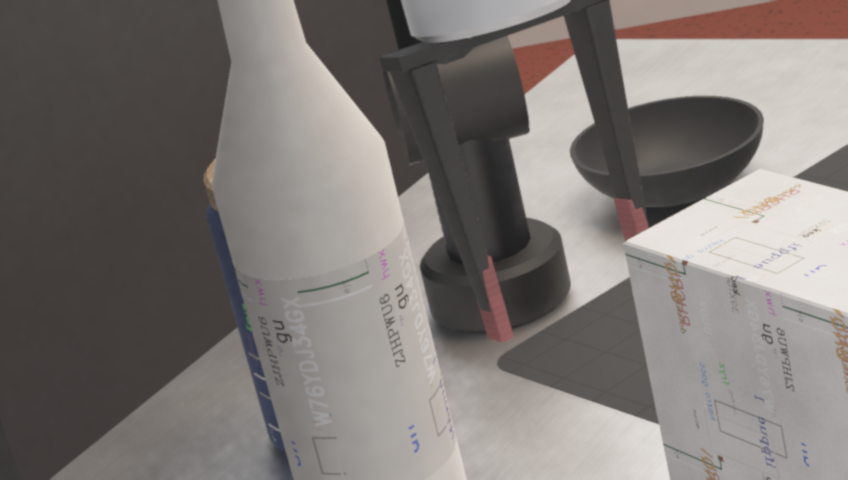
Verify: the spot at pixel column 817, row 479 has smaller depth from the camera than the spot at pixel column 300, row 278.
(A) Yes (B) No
(A)
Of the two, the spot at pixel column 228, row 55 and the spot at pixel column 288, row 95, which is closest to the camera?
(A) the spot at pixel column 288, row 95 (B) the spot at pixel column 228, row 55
(A)
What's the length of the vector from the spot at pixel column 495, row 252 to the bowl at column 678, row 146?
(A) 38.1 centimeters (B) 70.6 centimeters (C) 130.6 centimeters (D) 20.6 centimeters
(D)
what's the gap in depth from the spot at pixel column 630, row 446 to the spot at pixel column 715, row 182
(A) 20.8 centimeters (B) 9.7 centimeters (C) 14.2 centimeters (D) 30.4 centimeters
(A)
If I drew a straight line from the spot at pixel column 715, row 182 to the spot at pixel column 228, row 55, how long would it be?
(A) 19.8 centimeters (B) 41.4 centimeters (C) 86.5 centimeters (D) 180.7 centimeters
(B)
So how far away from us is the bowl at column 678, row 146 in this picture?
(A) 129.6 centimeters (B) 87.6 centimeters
(A)
